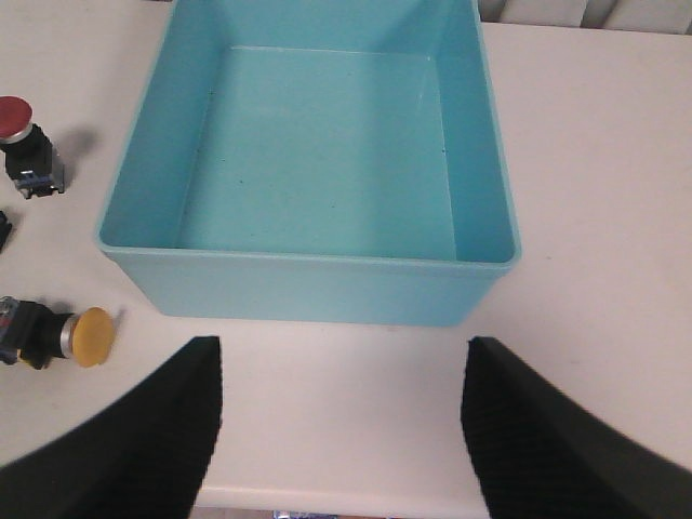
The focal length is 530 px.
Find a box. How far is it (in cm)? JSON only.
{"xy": [314, 287], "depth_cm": 32.5}
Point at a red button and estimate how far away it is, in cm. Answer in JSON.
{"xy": [28, 141], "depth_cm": 39.4}
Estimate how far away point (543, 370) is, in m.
0.37
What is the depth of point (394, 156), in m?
0.46
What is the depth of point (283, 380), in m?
0.36
